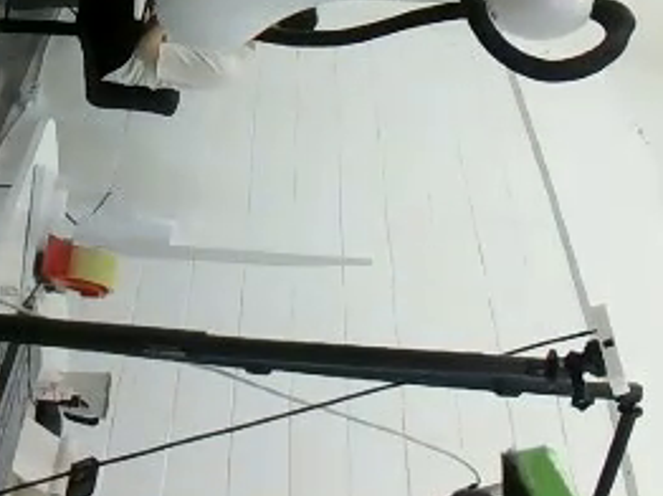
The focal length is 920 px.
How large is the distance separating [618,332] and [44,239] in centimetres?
213.8

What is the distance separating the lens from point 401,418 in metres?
2.529

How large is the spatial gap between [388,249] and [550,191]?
76.6 cm

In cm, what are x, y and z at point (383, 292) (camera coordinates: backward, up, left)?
(-286.4, -13.8, -16.5)

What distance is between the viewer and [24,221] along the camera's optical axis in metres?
1.178

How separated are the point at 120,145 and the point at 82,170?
0.640 feet

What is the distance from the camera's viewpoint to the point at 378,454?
2427mm

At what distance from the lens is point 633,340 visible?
287.8 centimetres

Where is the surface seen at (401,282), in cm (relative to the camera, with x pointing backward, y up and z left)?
(-291.6, -10.8, -22.4)

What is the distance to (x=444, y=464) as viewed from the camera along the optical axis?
2430mm

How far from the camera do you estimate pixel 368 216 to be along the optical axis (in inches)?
123.32

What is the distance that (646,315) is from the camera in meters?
2.974

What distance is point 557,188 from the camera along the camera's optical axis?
3421 mm

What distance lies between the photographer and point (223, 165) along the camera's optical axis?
323.6 centimetres

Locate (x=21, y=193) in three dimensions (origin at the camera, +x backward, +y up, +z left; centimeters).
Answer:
(-116.0, 7.2, 40.7)
